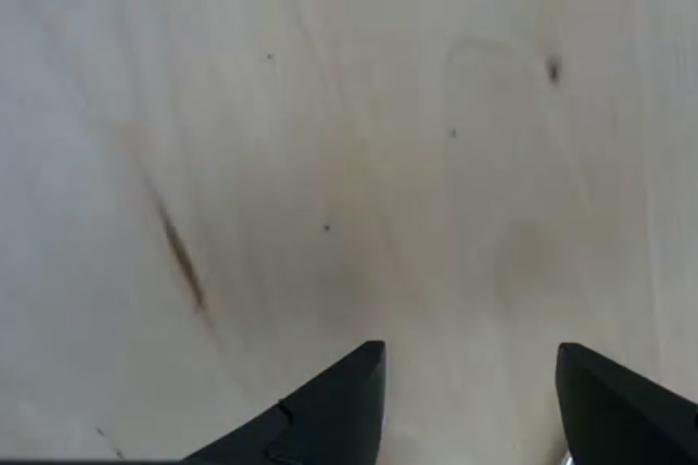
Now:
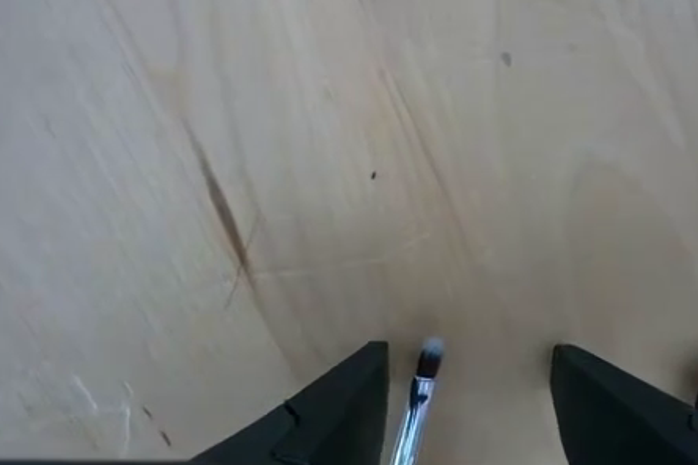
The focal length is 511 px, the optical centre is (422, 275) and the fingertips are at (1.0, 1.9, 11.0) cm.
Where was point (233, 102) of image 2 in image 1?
[192, 154]
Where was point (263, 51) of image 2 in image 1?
[225, 109]
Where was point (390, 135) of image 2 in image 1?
[345, 195]
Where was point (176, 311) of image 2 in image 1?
[135, 346]
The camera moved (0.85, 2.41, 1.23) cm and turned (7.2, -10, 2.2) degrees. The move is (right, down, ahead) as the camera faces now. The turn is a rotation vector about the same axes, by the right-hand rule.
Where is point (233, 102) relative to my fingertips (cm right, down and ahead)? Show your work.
Match in image 1: (192, 154)
Lens distortion: small
Corrected for the turn = (192, 154) rotated by (-7.2, 10, -2.2) degrees = (293, 232)
Parallax in y = 232 − 102 = 130 px
Pixels from centre = 232 − 275 = -43 px
Depth = (focal length × move down − pixels from centre × move ahead) / parallax = (511 × 2.41 − (-43) × 1.23) / 130 = (1231.51 − (-52.89)) / 130 = 1284.4 / 130 = 9.9 cm
Right of the camera = (x − centre x) × depth / focal length = (233 − 422) × 9.9 / 511 = -3.7 cm
Down from the camera = (y − centre y) × depth / focal length = (102 − 275) × 9.9 / 511 = -3.4 cm
From the fingertips = (right, down, depth) − fingertips = (-3.7, -3.4, 9.9) − (1.0, 1.9, 11.0) = (-4.7, -5.3, -1.1) cm
Between the fingers? no
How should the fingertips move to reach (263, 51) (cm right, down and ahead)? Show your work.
Match in image 1: (225, 109)
Lens distortion: small
Corrected for the turn = (225, 109) rotated by (-7.2, 10, -2.2) degrees = (322, 189)
Parallax in y = 189 − 51 = 138 px
Pixels from centre = 189 − 275 = -86 px
Depth = (focal length × move down − pixels from centre × move ahead) / parallax = (511 × 2.41 − (-86) × 1.23) / 138 = (1231.51 − (-105.78)) / 138 = 1337.29 / 138 = 9.7 cm
Right of the camera = (x − centre x) × depth / focal length = (263 − 422) × 9.7 / 511 = -3.0 cm
Down from the camera = (y − centre y) × depth / focal length = (51 − 275) × 9.7 / 511 = -4.3 cm
From the fingertips = (right, down, depth) − fingertips = (-3.0, -4.3, 9.7) − (1.0, 1.9, 11.0) = (-4.0, -6.2, -1.3) cm
Between the fingers? no
